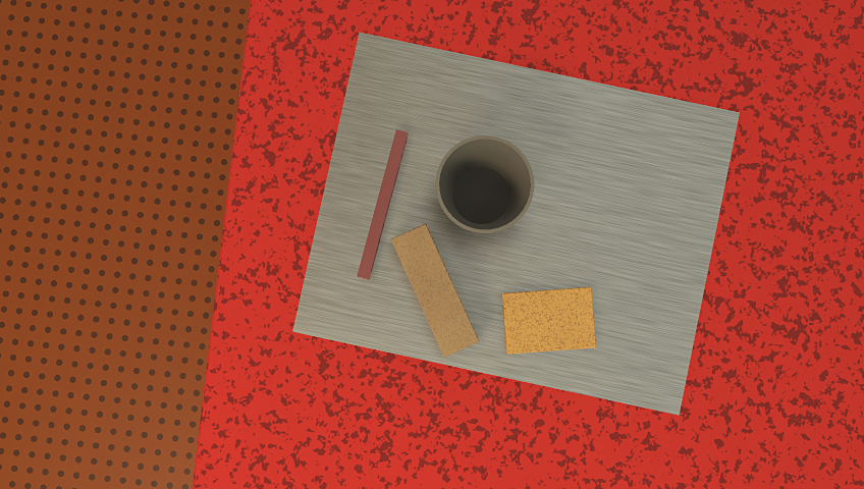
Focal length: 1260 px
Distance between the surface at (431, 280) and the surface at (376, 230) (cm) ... 7 centimetres
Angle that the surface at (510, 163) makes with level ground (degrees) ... 82 deg
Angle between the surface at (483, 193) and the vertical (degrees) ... 90 deg
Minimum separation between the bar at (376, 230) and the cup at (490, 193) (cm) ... 5 centimetres
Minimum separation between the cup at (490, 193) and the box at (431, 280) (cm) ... 2 centimetres
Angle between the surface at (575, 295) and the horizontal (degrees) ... 0 deg
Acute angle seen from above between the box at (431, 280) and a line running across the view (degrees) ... 66 deg
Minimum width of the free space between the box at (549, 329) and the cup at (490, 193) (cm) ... 6 centimetres
